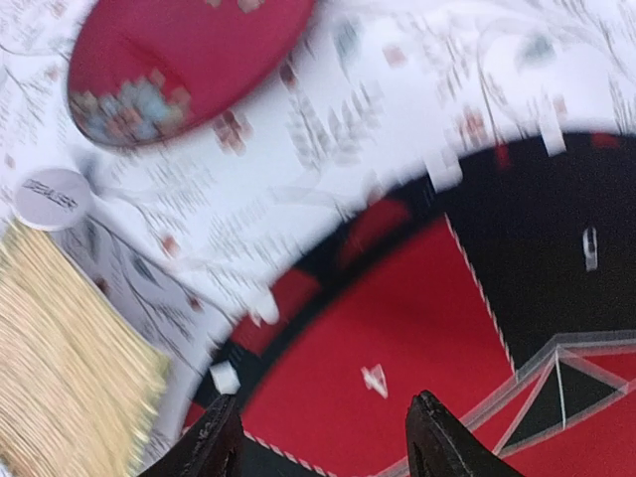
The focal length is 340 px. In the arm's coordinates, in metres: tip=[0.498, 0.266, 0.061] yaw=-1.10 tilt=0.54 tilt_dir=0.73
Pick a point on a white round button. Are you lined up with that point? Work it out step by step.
White round button: at (54, 198)
Where the gripper would land: (338, 367)
Error right in the picture ≈ -0.152 m
Error up in the picture ≈ 0.081 m
Picture right, in the arm's axes = (cos(yaw), sin(yaw)) = (cos(-1.10), sin(-1.10)) = (0.454, -0.891)
Picture up, in the arm's axes = (-sin(yaw), cos(yaw)) = (0.891, 0.454)
Move = error right · picture right + error up · picture up = -0.152 · (0.454, -0.891) + 0.081 · (0.891, 0.454) = (0.003, 0.172) m
Target = tip + move = (0.498, 0.266) + (0.003, 0.172) = (0.501, 0.438) m
Distance to move = √(0.003² + 0.172²) = 0.172 m
Lined up (within 0.02 m)? 0.172 ≥ 0.02, so no
